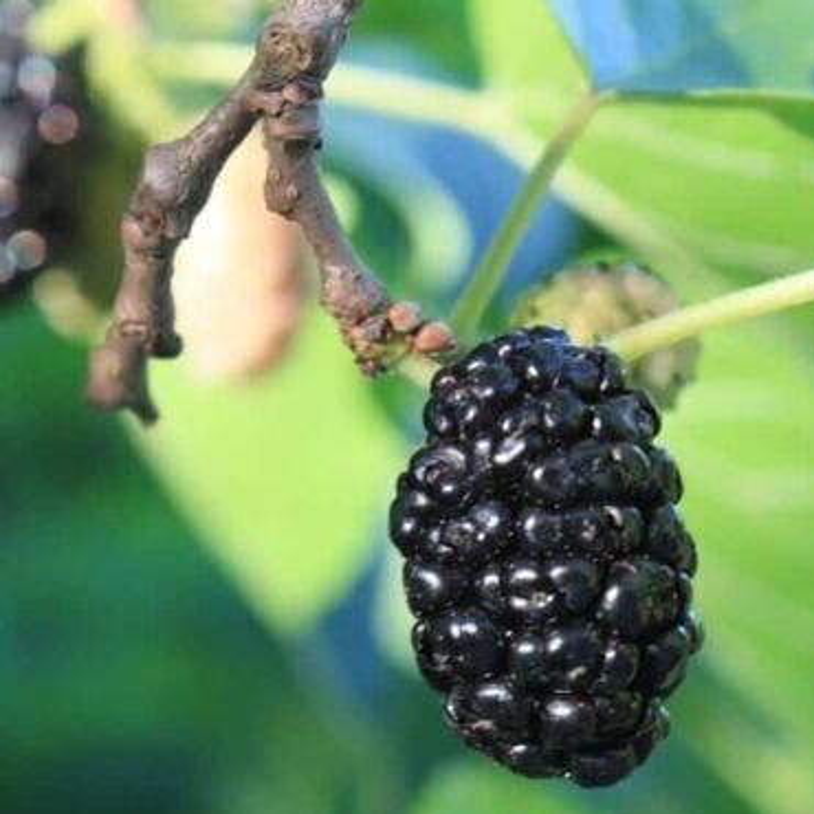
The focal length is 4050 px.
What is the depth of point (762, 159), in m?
0.27
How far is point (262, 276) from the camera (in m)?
0.30
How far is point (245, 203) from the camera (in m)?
0.30
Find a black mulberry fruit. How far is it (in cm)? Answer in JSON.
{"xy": [546, 557], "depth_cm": 21.4}
